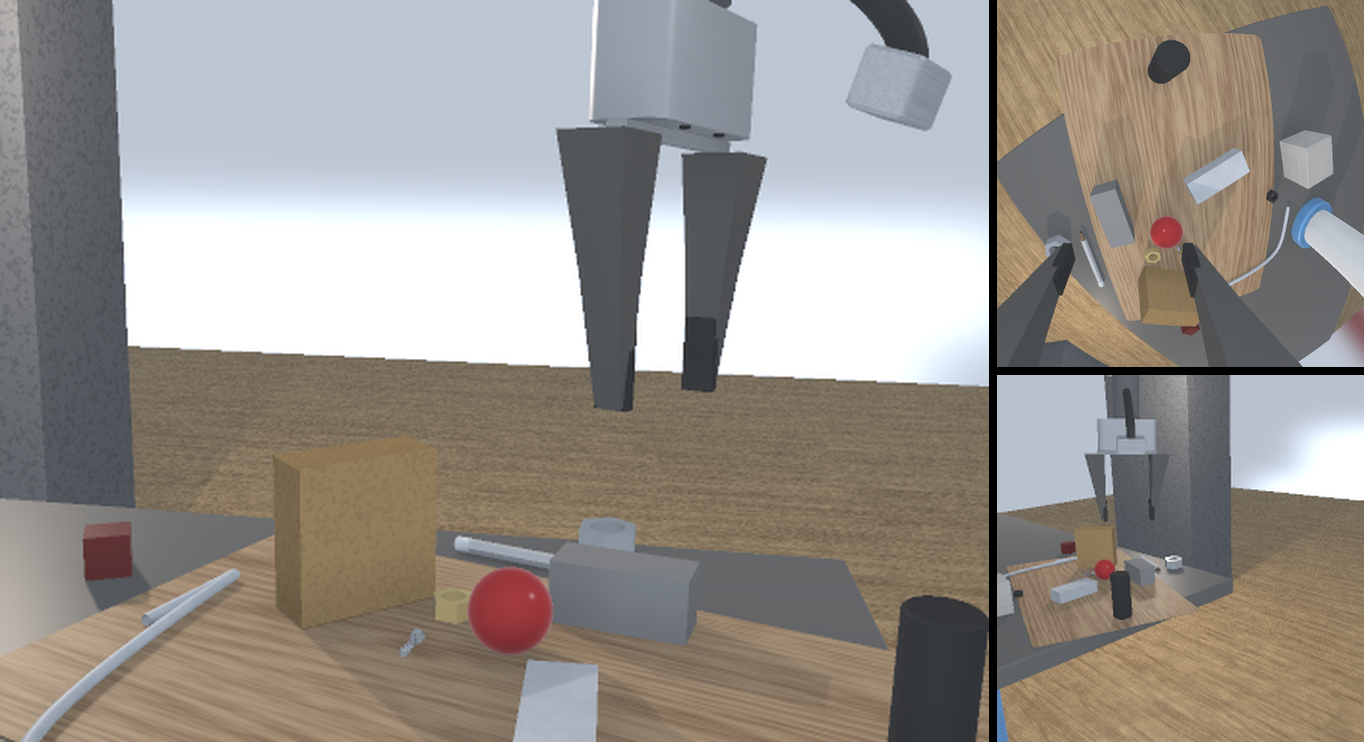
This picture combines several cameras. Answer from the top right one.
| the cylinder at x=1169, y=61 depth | 15.1 cm. |
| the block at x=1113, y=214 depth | 22.0 cm. |
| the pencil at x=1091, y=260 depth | 26.2 cm. |
